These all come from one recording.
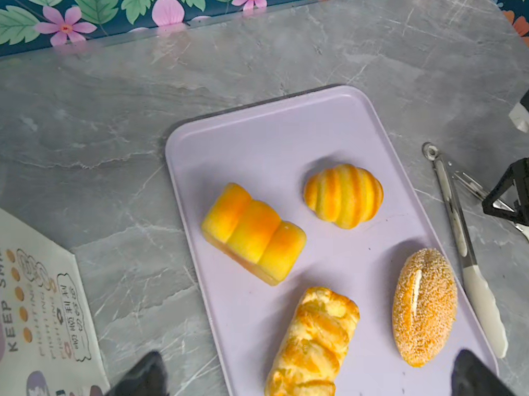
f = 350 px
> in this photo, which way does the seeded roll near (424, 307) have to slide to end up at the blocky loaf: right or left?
left
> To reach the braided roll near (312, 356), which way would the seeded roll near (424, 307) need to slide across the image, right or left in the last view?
left
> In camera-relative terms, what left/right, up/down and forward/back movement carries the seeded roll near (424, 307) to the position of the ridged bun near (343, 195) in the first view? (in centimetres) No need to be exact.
left by 8 centimetres, up by 10 centimetres, forward by 4 centimetres
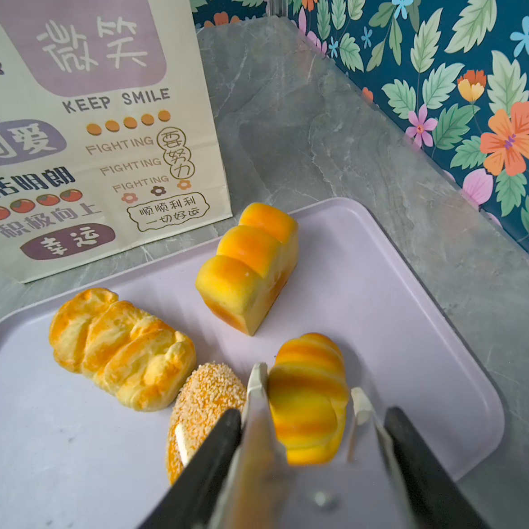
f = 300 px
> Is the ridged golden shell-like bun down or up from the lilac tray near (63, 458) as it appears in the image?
up
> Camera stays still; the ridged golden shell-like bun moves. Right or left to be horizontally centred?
right
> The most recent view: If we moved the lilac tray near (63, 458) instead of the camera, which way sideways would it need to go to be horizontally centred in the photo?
right
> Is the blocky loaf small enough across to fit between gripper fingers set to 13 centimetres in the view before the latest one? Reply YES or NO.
YES
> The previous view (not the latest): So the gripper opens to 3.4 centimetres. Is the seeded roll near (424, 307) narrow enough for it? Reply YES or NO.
NO
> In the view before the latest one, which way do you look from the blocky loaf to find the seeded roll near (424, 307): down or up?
down
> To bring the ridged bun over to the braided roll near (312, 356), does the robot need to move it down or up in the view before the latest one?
down
